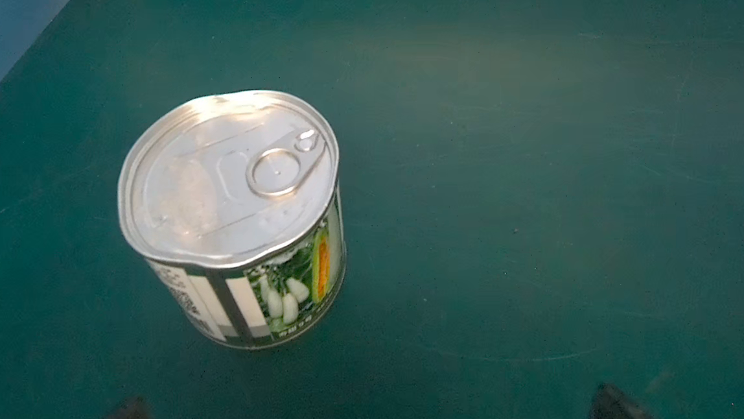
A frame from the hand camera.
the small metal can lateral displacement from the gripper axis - 4.3 centimeters to the left.
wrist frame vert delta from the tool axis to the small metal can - 1.5 centimeters up.
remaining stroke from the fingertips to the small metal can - 6.2 centimeters.
